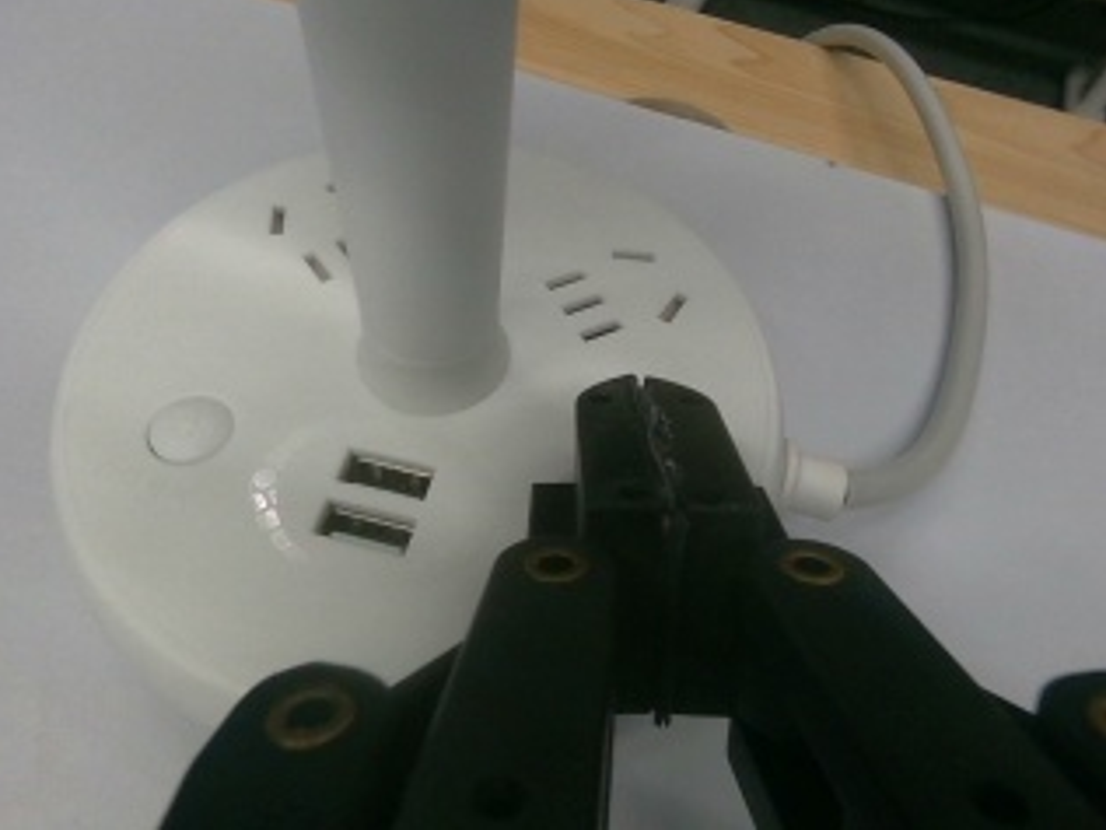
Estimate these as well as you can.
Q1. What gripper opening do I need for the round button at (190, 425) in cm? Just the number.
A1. 1.3

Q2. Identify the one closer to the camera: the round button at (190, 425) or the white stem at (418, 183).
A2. white stem

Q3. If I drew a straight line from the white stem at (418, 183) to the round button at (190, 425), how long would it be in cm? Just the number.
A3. 5.6

